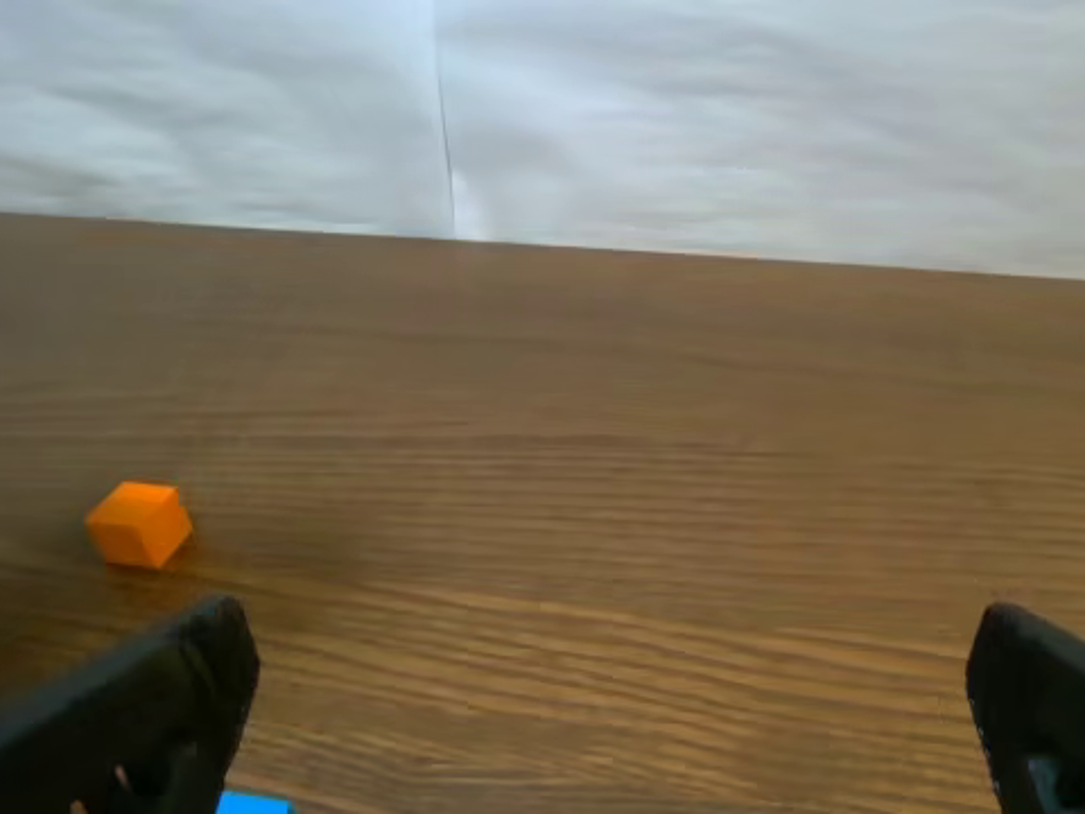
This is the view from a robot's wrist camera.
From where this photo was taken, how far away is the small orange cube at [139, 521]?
31.8 centimeters.
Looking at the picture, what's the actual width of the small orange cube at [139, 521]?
Probably around 4.2 centimeters.
